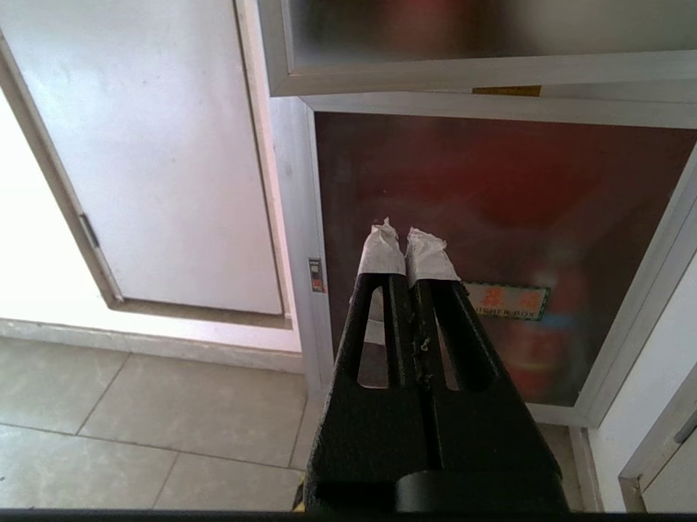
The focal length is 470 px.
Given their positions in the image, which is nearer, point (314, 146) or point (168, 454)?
point (314, 146)

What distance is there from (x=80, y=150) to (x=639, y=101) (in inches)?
44.44

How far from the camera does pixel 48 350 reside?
60.20 inches

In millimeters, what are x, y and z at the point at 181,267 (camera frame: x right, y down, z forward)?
(-452, 18, 1296)

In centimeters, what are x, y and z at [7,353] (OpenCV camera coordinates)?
(-108.3, 29.4, 152.6)

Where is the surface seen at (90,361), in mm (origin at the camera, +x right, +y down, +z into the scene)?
(-800, 312, 1485)

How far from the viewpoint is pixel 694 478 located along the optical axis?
0.745 m

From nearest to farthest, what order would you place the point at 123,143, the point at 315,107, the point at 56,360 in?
the point at 315,107 → the point at 123,143 → the point at 56,360

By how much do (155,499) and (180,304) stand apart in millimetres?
515

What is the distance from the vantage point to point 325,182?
794 mm

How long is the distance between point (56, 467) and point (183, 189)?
31.34 inches

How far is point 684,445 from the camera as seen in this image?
775mm

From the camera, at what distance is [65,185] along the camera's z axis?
3.903 feet

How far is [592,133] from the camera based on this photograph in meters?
0.656

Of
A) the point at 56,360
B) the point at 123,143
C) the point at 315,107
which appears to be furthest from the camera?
the point at 56,360

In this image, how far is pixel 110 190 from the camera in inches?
46.11

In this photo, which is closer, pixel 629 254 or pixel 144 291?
pixel 629 254

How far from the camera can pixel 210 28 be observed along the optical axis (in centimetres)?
88.5

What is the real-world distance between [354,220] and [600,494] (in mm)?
833

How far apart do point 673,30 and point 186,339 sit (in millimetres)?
1350

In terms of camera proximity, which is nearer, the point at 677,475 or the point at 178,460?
the point at 677,475

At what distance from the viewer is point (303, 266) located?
0.918 metres

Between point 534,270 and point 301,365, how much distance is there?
2.610ft
